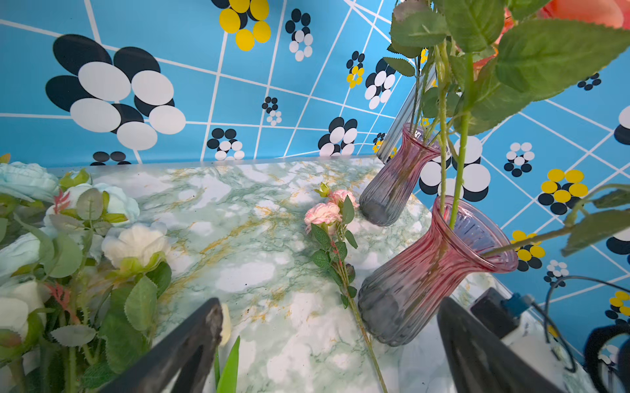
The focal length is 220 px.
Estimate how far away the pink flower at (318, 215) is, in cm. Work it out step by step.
Real span ~ 7.2 cm
Edges: (304, 221), (339, 208)
Span in pixels = sqrt((339 - 304)**2 + (221 - 208)**2) = 37 px
Distance from the camera = focal length * real span / span in pixels = 220 * 7.2 / 37 = 42.8 cm
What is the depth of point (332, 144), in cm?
72.2
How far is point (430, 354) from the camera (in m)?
0.354
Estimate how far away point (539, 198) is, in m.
0.545
